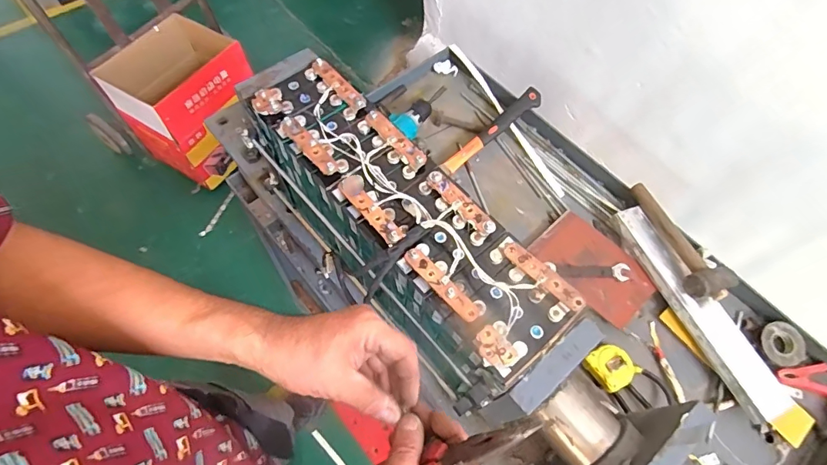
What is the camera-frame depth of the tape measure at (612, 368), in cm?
76.2
